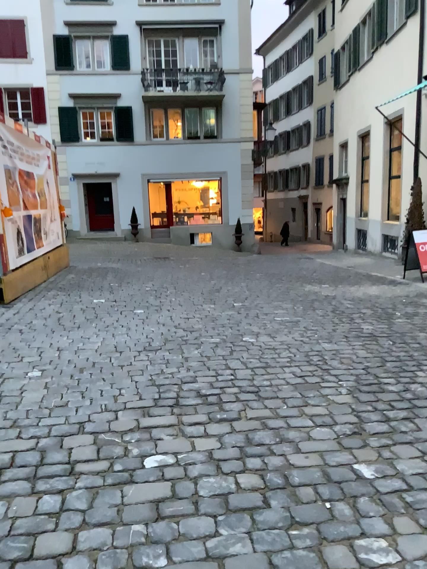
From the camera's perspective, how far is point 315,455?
2.40 m

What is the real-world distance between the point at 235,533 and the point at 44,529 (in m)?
0.76

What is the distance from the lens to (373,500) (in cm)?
205

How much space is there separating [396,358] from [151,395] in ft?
6.92

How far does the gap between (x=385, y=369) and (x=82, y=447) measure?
2375 mm

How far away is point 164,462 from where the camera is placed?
234 cm

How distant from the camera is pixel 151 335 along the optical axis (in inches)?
180

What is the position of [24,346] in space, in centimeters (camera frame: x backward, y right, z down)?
(-427, -170, 62)

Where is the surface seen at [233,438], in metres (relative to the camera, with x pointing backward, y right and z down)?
(-2.58, 0.11, 0.88)

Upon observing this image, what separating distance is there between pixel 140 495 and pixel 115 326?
2935 millimetres

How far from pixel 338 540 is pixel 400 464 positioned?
685 millimetres

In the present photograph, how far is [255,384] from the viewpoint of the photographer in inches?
133

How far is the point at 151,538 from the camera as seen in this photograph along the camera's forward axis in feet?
6.00

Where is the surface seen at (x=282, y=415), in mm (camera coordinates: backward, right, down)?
(-2865, 425, 836)

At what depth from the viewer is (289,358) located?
13.1 feet

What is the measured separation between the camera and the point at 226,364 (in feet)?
12.4

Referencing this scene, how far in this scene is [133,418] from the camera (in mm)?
2828

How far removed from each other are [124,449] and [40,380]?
1.26 m
